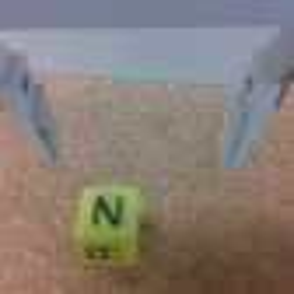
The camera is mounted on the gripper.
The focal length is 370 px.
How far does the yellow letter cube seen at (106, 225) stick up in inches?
about 1.3 in
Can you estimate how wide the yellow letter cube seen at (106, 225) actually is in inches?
about 1.4 in
